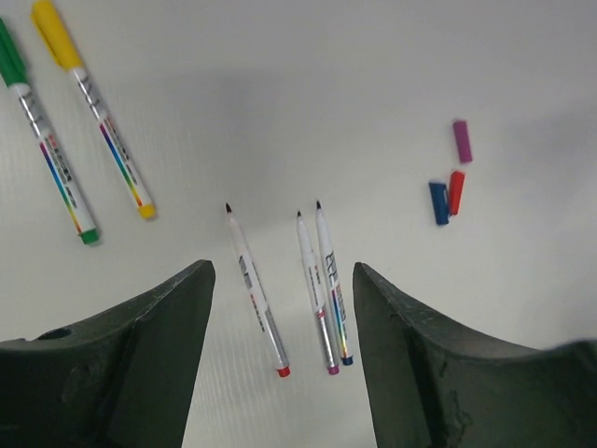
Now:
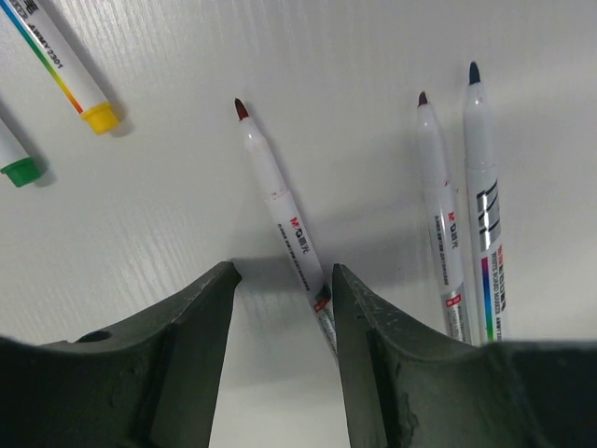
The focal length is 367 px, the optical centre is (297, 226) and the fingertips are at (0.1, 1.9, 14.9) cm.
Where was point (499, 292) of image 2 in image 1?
[341, 309]
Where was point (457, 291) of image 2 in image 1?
[322, 309]
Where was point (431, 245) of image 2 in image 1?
[308, 282]
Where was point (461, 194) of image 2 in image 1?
[318, 258]
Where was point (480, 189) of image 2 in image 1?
[326, 255]
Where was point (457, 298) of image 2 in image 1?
[323, 312]
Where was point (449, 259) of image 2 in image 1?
[316, 290]
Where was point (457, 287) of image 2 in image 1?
[322, 307]
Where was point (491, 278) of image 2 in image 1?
[337, 301]
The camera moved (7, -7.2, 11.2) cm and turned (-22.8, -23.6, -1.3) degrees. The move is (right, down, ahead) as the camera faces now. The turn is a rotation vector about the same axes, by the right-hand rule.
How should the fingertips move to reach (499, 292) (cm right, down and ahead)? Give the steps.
Same point in image 1: (341, 309)
Lens distortion: small
With the camera's turn undone = (341, 309) rotated by (22.8, 23.6, 1.3) degrees = (513, 163)
Parallax in y = 163 - 292 = -129 px
Pixels from centre = 163 - 226 = -63 px
Depth = (focal length · move down - pixels from centre · move ahead) / parallax = (367 · (-7.2) - (-63) · 11.2) / (-129) = (-2642.4 - (-705.6)) / (-129) = -1936.8 / (-129) = 15.0 cm
Right of the camera = (x - centre x) · depth / focal length = (499 - 297) · 15.0 / 367 = 8.3 cm
Down from the camera = (y - centre y) · depth / focal length = (292 - 226) · 15.0 / 367 = 2.7 cm
Offset = (right, down, depth) - fingertips = (8.3, 2.7, 15.0) - (0.1, 1.9, 14.9) = (8.2, 0.8, 0.1) cm
Between the fingers? no
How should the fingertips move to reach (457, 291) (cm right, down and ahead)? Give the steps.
Same point in image 1: (322, 309)
Lens distortion: small
With the camera's turn undone = (322, 309) rotated by (22.8, 23.6, 1.3) degrees = (488, 162)
Parallax in y = 162 - 291 = -129 px
Pixels from centre = 162 - 226 = -64 px
Depth = (focal length · move down - pixels from centre · move ahead) / parallax = (367 · (-7.2) - (-64) · 11.2) / (-129) = (-2642.4 - (-716.8)) / (-129) = -1925.6 / (-129) = 14.9 cm
Right of the camera = (x - centre x) · depth / focal length = (457 - 297) · 14.9 / 367 = 6.5 cm
Down from the camera = (y - centre y) · depth / focal length = (291 - 226) · 14.9 / 367 = 2.6 cm
Offset = (right, down, depth) - fingertips = (6.5, 2.6, 14.9) - (0.1, 1.9, 14.9) = (6.4, 0.7, 0.0) cm
Between the fingers? no
